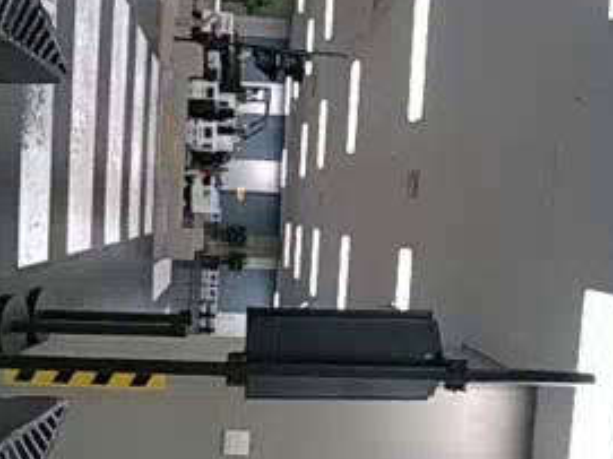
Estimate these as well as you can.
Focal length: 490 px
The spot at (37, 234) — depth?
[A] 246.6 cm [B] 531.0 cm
A
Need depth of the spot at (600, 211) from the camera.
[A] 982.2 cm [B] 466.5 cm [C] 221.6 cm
C
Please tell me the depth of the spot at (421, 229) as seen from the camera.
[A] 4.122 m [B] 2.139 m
A
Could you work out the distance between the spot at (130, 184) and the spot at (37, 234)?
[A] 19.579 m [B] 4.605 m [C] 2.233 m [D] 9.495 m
C
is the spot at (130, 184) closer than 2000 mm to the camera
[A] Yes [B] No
B
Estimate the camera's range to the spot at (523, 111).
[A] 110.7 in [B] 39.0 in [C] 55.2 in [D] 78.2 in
A
